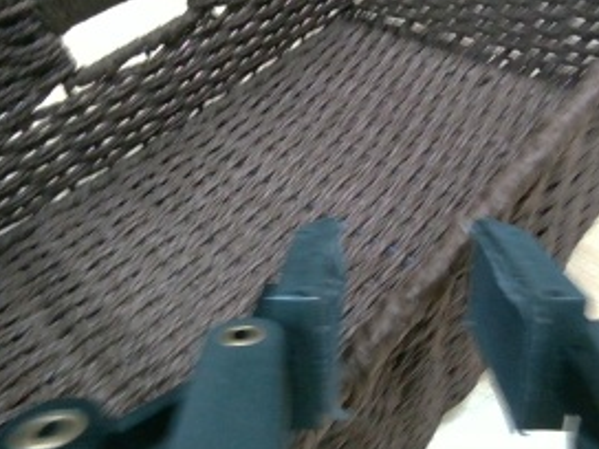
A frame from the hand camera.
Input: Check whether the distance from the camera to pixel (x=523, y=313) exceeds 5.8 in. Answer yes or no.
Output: No.
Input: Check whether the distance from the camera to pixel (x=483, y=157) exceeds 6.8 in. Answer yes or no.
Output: Yes.
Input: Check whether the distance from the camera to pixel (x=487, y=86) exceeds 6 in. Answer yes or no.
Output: Yes.
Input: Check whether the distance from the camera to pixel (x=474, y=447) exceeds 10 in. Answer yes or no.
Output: No.
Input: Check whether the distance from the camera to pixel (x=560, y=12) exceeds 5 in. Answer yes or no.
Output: Yes.
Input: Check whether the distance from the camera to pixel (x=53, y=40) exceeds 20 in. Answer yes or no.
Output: No.
